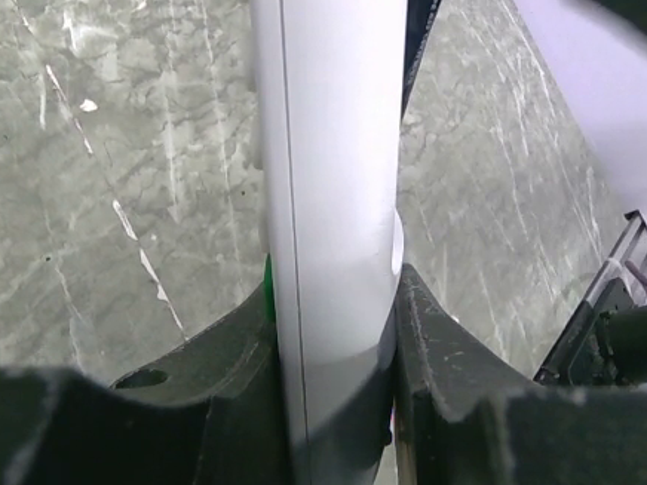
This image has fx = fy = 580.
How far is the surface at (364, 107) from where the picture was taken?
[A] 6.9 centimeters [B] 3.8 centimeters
[A] 6.9 centimeters
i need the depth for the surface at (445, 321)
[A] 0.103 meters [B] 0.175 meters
[A] 0.103 meters
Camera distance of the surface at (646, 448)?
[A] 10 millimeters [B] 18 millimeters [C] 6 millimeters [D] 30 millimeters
[D] 30 millimeters
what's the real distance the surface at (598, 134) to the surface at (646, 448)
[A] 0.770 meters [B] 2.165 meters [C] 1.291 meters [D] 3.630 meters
[A] 0.770 meters
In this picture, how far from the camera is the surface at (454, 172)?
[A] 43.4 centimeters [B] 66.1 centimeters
[A] 43.4 centimeters
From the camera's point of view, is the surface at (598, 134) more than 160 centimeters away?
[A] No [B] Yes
[A] No
